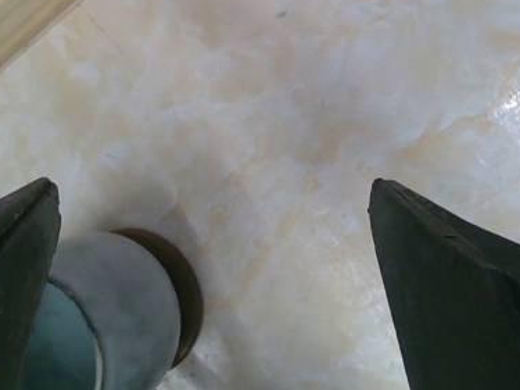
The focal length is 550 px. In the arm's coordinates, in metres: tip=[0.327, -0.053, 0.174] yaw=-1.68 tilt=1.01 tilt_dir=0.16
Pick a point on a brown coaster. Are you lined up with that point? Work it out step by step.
Brown coaster: at (176, 265)
Where the gripper would land if lowered vertically: (330, 178)
Gap right in the picture: about -0.091 m
Gap up in the picture: about -0.053 m
Picture right, in the arm's axes = (cos(yaw), sin(yaw)) = (cos(-1.68), sin(-1.68)) = (-0.109, -0.994)
Picture up, in the arm's axes = (-sin(yaw), cos(yaw)) = (0.994, -0.109)
Move = gap right * picture right + gap up * picture up = -0.091 * (-0.109, -0.994) + (-0.053) * (0.994, -0.109) = (-0.043, 0.096) m
Goal = tip + move = (0.327, -0.053) + (-0.043, 0.096) = (0.284, 0.043) m
Distance to move = sqrt((-0.043)^2 + 0.096^2) = 0.105 m
Lined up (within 0.02 m)? 0.105 >= 0.02, so no
